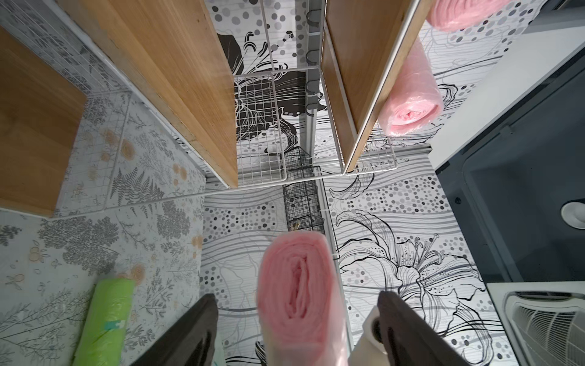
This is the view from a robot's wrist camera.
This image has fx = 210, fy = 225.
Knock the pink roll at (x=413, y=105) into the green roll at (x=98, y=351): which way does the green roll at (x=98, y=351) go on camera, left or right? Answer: left
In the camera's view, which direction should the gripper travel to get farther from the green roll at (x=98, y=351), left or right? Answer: right
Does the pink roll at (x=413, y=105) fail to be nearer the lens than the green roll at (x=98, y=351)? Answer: no
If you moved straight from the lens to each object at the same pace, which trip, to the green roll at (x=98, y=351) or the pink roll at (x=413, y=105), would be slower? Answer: the green roll
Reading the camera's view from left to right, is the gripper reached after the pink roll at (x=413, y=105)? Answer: no
